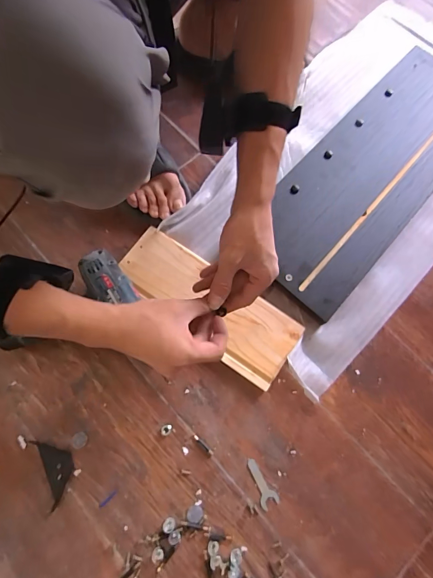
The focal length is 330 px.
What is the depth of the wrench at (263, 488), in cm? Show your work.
Edge pixels: (249, 458), (267, 511)
Real size across the view ≈ 7.8 cm
Size in pixels = √((267 - 249)² + (511 - 458)²) = 56 px
Distance = focal length × real size / size in pixels = 330 × 7.8 / 56 = 46.0 cm
